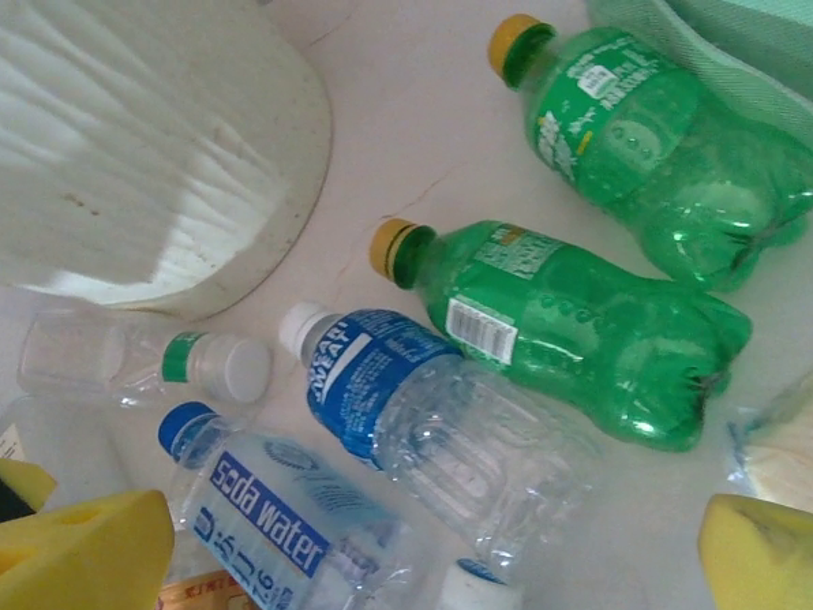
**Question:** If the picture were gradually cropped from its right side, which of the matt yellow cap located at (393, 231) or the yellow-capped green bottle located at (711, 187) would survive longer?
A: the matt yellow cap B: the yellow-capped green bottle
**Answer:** A: the matt yellow cap

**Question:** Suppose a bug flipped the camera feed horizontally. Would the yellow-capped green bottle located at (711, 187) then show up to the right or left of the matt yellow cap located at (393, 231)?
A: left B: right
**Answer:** A: left

